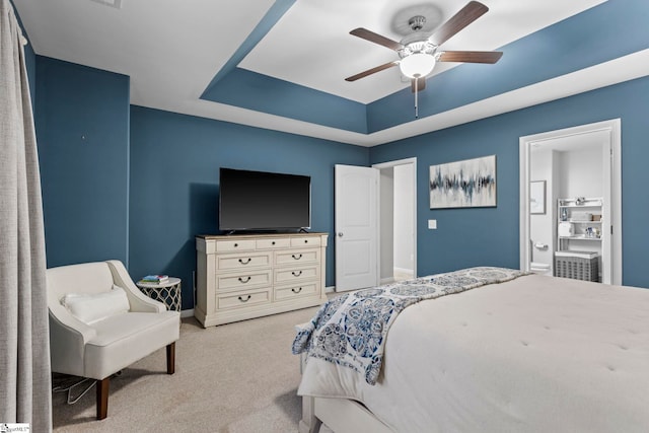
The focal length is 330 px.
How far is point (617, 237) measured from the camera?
288 centimetres

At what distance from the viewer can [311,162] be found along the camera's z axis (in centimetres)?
482

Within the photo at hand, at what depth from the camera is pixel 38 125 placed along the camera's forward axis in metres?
2.44

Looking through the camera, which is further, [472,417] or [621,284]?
[621,284]

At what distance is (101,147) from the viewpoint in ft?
8.93

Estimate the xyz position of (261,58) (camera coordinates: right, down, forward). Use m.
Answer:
(-0.63, -1.57, 3.25)

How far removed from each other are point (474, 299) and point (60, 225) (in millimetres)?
2991

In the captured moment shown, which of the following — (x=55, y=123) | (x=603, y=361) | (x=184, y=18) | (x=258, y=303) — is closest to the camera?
(x=603, y=361)

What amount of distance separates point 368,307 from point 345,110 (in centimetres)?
340

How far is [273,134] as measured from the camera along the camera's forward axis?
446cm

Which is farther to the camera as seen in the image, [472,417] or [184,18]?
[184,18]

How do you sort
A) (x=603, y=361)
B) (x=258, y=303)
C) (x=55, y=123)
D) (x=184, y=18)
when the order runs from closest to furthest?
(x=603, y=361)
(x=184, y=18)
(x=55, y=123)
(x=258, y=303)

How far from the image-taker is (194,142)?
389cm

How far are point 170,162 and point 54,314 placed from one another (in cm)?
223

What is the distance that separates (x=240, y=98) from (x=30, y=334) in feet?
9.26

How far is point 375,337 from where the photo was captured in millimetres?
1422

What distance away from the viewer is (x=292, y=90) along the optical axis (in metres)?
3.88

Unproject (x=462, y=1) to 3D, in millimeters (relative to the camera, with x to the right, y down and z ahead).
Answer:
(1011, -1570, 2389)

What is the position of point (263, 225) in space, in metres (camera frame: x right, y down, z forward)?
(-0.75, 0.11, 4.01)

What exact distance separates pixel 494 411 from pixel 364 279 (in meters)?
4.21

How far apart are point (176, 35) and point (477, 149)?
3.36m

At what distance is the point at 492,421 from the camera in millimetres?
1004
